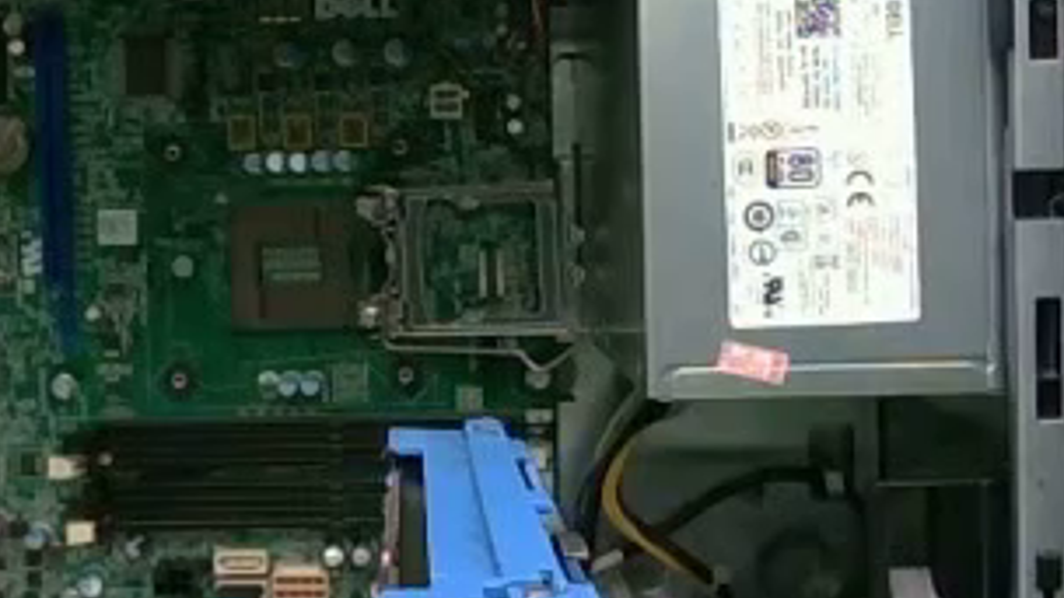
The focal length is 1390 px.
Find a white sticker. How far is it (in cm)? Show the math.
Location: (813, 50)
Edge pixels: (722, 156), (915, 149)
Span in the image = √((915 − 722)² + (156 − 149)²) = 193 px
True span ≈ 4.3 cm
Distance = focal length × true span ÷ span in the image = 1390 × 4.3 ÷ 193 = 31.0 cm
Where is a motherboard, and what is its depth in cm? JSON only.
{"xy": [194, 208], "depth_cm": 45.7}
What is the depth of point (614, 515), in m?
0.41
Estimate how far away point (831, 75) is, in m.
0.31
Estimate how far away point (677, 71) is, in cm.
31.0
